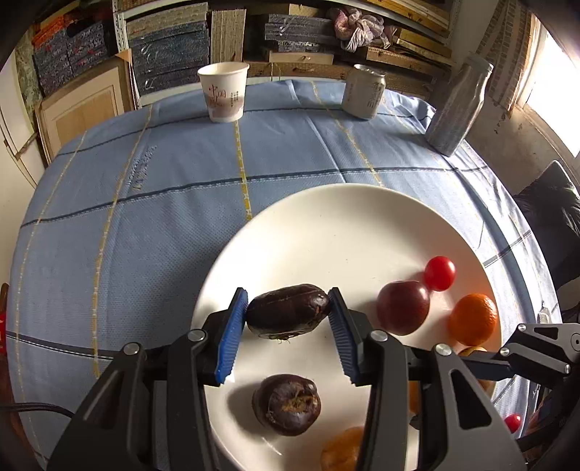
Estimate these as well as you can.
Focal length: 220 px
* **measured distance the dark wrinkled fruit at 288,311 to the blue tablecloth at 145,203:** 19 cm
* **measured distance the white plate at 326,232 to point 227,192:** 11 cm
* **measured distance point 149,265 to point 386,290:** 19 cm
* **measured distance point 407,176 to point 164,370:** 32 cm
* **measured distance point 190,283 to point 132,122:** 34 cm
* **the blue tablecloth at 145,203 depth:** 20 cm
